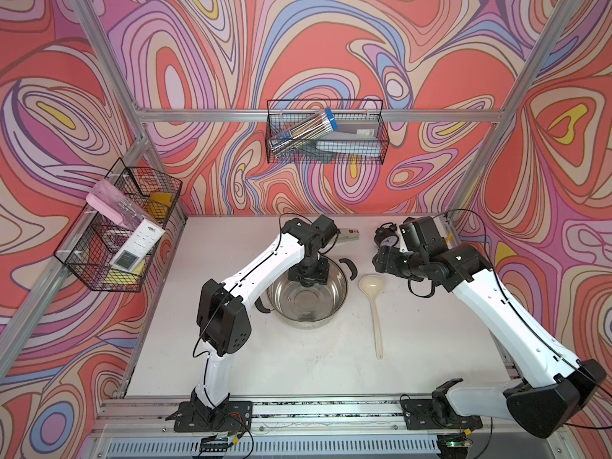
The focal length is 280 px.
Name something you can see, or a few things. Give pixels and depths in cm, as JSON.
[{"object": "pink case", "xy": [124, 209], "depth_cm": 73.4}, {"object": "pack of pencils", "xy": [324, 122], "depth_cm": 79.0}, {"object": "white box in basket", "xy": [357, 137], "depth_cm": 90.0}, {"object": "yellow object in basket", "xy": [158, 205], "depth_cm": 79.0}, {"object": "aluminium base rail", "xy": [308, 426], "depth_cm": 73.7}]
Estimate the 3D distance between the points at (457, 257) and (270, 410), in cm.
62.2
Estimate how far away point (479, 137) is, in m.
0.99
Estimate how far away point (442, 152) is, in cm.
104.3
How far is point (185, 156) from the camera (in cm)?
104.3
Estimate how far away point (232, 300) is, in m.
0.49
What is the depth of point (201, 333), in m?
0.54
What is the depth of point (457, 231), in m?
1.23
